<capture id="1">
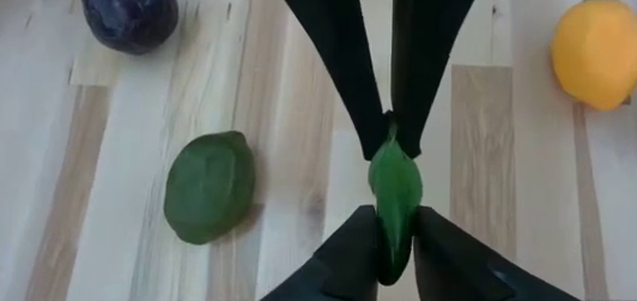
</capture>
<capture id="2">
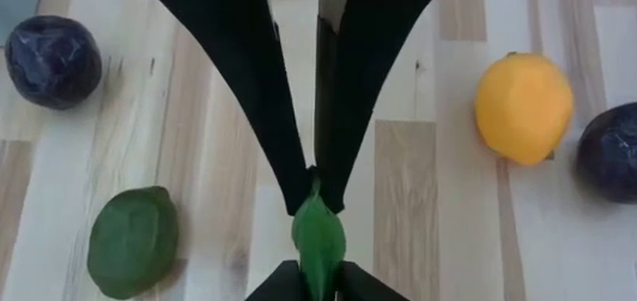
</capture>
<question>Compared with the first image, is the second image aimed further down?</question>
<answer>no</answer>
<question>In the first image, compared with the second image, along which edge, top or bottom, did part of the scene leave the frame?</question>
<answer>top</answer>
